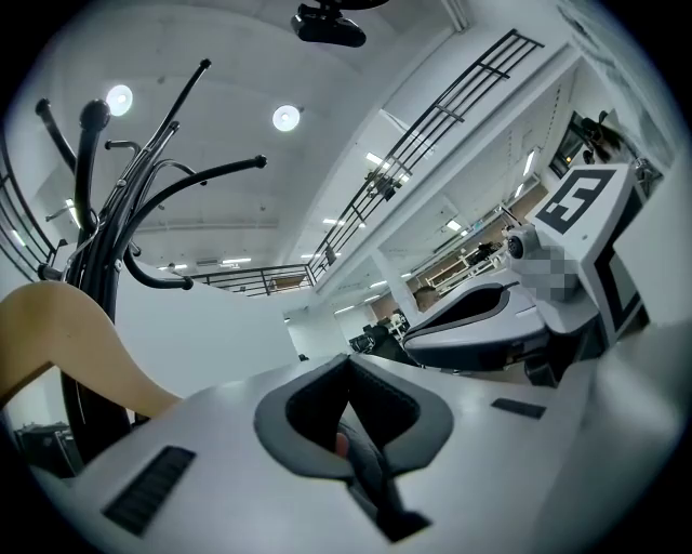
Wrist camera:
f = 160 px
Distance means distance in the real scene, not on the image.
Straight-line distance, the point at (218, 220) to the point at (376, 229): 16.8 feet.
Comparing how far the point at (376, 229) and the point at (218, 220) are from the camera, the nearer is the point at (376, 229).
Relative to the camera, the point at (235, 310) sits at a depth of 6.6 feet.
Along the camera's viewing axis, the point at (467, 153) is 5.6 feet out.
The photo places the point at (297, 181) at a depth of 15.8 feet.
